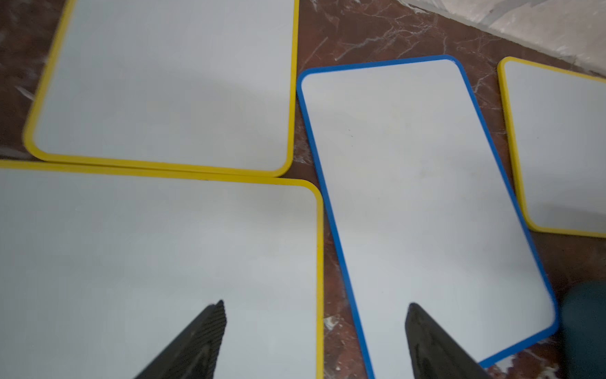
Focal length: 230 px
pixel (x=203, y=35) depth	22.9 cm
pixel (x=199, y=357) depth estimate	7.9 cm
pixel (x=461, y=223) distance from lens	23.5 cm
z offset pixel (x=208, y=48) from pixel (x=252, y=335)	4.3 cm
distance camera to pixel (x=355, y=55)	26.0 cm
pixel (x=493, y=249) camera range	23.4 cm
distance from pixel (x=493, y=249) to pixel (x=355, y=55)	24.6 cm
